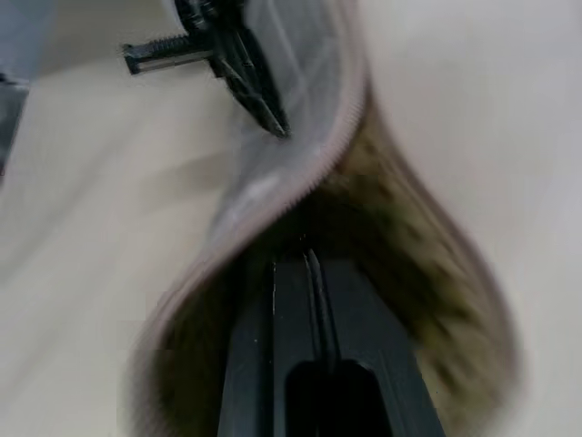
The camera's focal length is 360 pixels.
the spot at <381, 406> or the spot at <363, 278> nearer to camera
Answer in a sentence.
In the comparison between the spot at <381, 406> and the spot at <363, 278>, the closer to the camera is the spot at <381, 406>.
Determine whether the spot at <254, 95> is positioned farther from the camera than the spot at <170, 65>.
no
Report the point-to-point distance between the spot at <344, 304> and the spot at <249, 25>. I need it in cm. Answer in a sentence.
The real-world distance between the spot at <344, 304> and the spot at <249, 25> is approximately 13.2 cm.
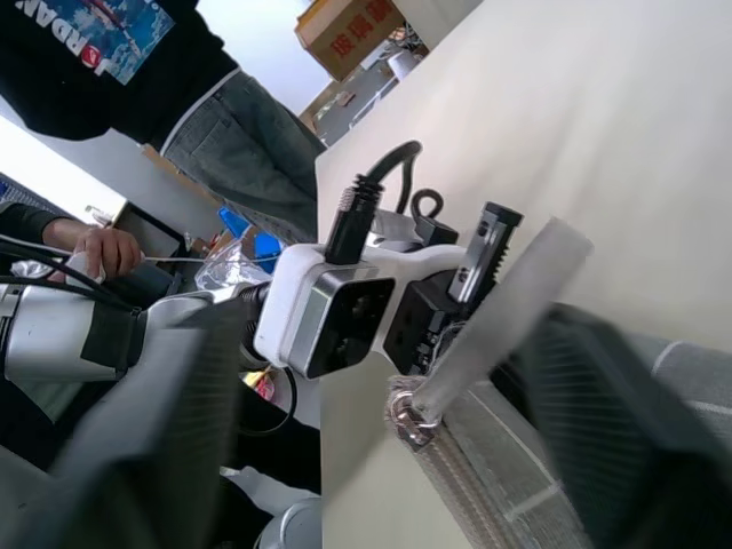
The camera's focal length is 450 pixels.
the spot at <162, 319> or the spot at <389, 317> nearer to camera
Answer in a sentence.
In the comparison between the spot at <162, 319> and the spot at <389, 317>, the closer to the camera is the spot at <389, 317>.
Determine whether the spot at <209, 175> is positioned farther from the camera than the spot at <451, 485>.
yes
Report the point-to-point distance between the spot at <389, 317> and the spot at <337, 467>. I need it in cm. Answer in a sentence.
The real-world distance between the spot at <389, 317> and the spot at <337, 467> is approximately 13.4 cm.
